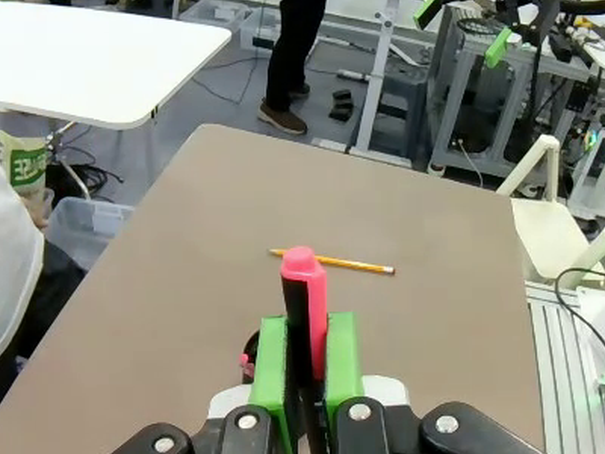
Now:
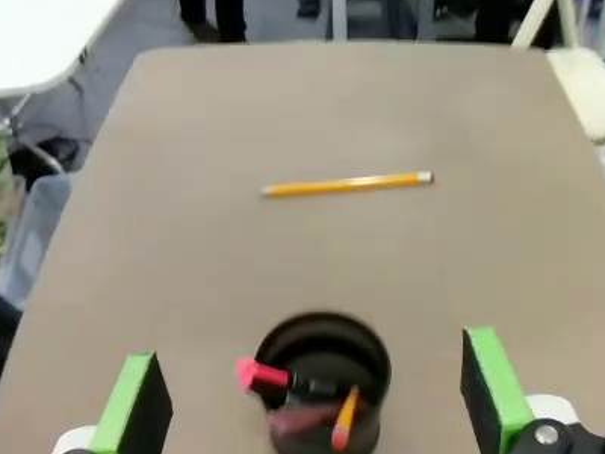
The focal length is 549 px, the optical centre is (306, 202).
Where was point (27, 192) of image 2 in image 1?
[53, 206]
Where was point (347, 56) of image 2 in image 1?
[357, 169]
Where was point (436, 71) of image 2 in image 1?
[420, 196]
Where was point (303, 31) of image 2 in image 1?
[331, 132]
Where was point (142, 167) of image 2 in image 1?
[187, 211]
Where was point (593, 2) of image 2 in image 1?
[596, 162]
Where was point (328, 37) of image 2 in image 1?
[352, 143]
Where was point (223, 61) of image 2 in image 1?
[263, 148]
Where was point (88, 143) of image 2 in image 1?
[117, 178]
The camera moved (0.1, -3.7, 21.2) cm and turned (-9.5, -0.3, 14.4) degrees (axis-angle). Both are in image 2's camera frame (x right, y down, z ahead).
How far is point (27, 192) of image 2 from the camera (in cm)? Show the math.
Same point in image 1: (53, 206)
Lens distortion: too large to triangulate
Estimated depth: about 177.3 cm
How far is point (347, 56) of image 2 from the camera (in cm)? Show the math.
Same point in image 1: (357, 169)
Lens distortion: small
Without the rotation = (357, 169) rotated by (9.5, 0.3, -14.4) degrees = (340, 64)
Shift in y = 64 - 56 = 8 px, too small to triangulate
Estimated depth: about 73.9 cm
